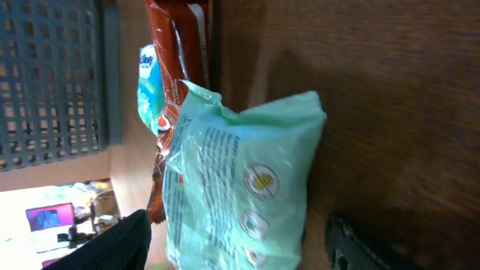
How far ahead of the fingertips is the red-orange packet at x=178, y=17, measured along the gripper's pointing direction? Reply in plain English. The along-axis distance from the fingertips to the red-orange packet at x=178, y=17 works out to 96 mm.
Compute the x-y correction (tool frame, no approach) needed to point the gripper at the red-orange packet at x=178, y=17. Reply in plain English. Aligning the claw with the red-orange packet at x=178, y=17 in the gripper's own frame takes 38 mm left and 75 mm up.
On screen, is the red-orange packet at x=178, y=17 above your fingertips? Yes.
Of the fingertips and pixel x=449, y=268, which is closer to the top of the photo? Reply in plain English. The fingertips are nearer the top of the photo than pixel x=449, y=268.
